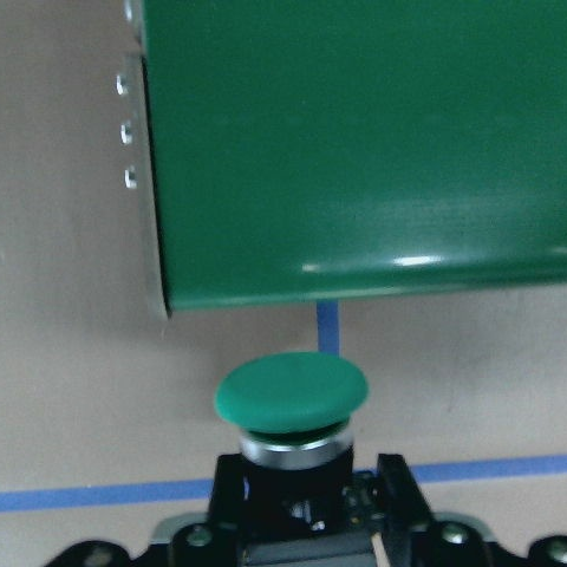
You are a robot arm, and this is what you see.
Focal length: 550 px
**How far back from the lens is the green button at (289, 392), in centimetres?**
approx. 15.1 centimetres

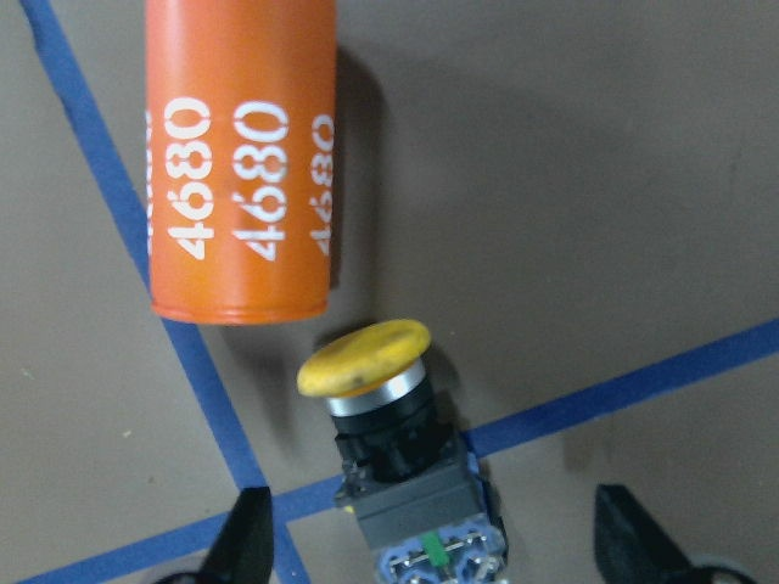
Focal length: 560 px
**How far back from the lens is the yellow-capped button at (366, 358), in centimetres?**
approx. 14.2 centimetres

